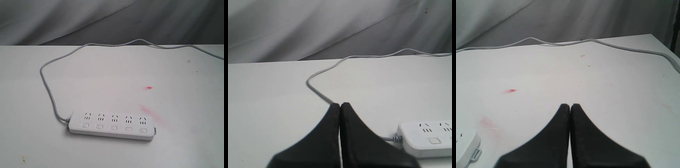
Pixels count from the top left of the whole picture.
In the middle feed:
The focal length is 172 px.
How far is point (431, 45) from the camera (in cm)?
109.2
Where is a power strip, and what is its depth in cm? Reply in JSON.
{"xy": [426, 138], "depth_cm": 30.2}
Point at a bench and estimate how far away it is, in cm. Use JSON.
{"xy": [270, 105], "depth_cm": 44.0}
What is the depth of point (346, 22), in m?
0.892
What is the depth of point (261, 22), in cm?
79.8
